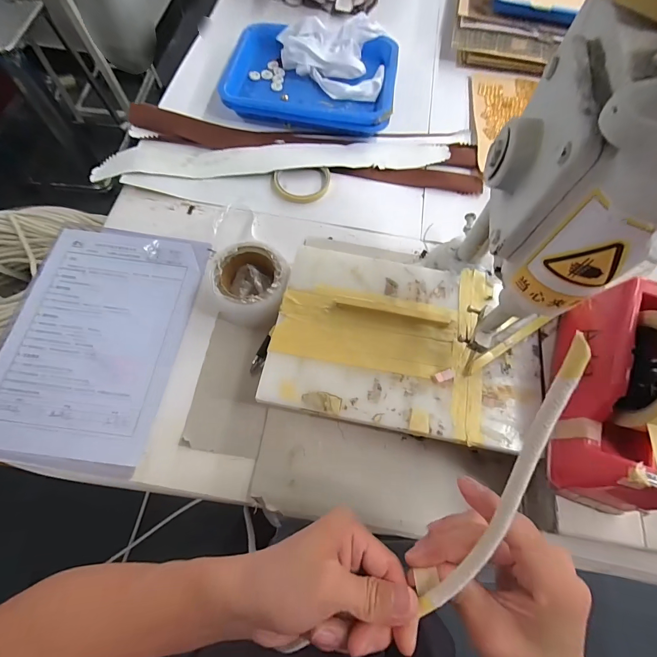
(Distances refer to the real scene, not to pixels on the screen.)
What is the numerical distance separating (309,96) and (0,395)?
61.3cm

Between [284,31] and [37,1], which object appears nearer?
[284,31]

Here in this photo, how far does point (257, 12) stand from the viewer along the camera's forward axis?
2.267ft

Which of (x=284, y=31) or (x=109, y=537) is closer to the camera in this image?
(x=284, y=31)

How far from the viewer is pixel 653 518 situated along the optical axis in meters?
0.329

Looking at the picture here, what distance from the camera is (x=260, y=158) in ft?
1.812

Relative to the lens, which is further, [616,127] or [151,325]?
[151,325]

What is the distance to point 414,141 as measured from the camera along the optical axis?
0.583 metres

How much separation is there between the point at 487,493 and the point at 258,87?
2.238 ft

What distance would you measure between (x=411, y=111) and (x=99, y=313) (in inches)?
23.47

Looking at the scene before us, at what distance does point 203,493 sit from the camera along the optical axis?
377 millimetres

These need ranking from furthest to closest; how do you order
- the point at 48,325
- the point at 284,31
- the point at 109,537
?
the point at 109,537
the point at 284,31
the point at 48,325

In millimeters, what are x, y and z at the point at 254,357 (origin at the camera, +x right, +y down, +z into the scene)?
(-92, 36, 433)

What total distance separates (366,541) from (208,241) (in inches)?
16.65

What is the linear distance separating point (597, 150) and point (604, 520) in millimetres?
336

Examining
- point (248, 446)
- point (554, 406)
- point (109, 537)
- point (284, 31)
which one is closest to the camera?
point (554, 406)

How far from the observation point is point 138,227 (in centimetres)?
50.9

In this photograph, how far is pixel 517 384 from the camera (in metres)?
0.376

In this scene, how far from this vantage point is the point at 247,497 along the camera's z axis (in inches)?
14.84

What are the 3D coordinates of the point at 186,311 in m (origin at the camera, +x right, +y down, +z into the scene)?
(-0.187, -0.023, 0.458)

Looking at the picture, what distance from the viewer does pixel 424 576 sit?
0.754 ft

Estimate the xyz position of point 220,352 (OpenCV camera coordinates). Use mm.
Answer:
(-136, 30, 439)

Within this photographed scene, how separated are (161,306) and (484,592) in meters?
0.443
